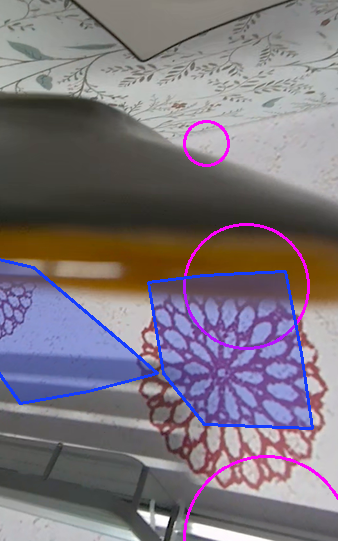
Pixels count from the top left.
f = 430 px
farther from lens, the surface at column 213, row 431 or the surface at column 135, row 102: The surface at column 213, row 431
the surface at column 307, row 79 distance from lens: 38 cm
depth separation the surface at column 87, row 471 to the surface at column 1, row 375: 21 cm
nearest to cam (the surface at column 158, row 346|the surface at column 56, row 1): The surface at column 56, row 1
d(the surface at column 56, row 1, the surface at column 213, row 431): 48 cm
